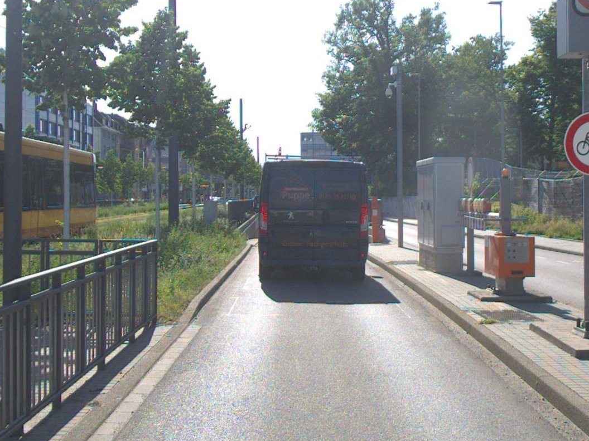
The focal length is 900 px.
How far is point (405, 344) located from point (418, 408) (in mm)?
2764

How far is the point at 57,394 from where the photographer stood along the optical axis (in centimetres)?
625

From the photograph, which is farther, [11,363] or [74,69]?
[74,69]

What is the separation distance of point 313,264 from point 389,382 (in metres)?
8.49

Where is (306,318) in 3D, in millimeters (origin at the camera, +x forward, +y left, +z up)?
(10972, -150, -1140)

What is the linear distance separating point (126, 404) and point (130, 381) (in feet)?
2.13

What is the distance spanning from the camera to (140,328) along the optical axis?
9.89 metres

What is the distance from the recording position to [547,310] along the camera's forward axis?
10.8m

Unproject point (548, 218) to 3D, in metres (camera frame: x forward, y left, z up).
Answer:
(39.79, -11.31, 0.07)

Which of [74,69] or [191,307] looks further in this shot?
[74,69]

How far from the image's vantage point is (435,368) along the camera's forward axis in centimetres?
794

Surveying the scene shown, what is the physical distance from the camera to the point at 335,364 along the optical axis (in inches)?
318

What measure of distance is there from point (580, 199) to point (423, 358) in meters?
29.2

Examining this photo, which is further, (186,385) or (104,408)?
(186,385)

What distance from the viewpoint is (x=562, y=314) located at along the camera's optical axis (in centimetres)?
1049

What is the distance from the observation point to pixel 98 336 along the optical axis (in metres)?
7.49

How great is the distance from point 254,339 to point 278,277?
24.1ft

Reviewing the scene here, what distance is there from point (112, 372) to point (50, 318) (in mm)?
1552

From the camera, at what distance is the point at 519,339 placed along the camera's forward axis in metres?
8.77

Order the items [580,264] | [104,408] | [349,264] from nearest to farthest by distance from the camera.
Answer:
[104,408] → [349,264] → [580,264]

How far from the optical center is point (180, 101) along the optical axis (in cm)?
2393

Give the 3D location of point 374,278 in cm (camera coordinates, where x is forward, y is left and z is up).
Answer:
(1688, -151, -104)

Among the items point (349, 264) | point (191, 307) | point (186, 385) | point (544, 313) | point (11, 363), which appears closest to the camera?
point (11, 363)
